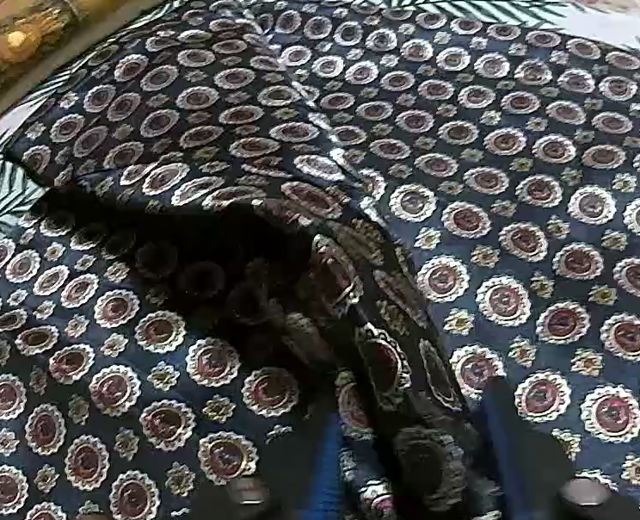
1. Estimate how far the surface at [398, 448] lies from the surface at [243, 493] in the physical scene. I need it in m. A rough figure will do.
About 0.04 m
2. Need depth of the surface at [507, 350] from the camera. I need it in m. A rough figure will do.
About 0.14 m
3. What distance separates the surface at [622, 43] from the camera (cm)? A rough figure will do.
About 22 cm
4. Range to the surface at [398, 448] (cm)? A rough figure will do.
About 11 cm
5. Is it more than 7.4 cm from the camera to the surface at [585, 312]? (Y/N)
Y
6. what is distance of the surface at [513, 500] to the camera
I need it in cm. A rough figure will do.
About 7 cm
